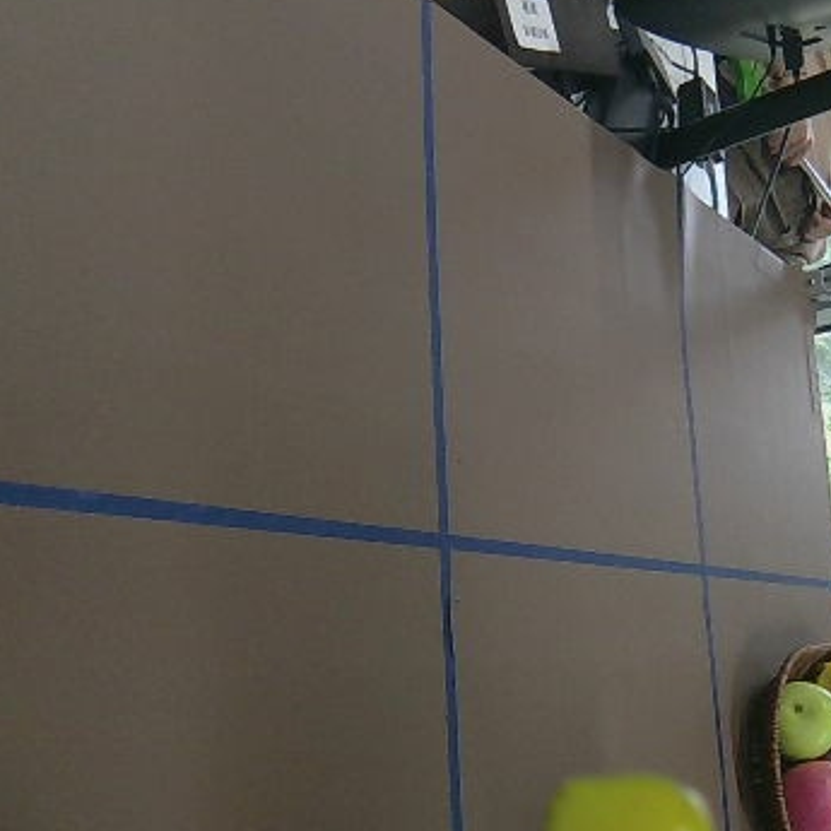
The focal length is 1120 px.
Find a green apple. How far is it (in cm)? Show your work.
Pixel: (810, 718)
Endpoints: (810, 682), (810, 757)
Apparent size = 757 − 682 = 75 px
Real size ≈ 7.3 cm
Depth = focal length × real size ÷ apparent size = 1120 × 7.3 ÷ 75 = 109.0 cm
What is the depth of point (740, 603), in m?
1.12
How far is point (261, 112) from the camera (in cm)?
64.9
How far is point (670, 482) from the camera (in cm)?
103.0
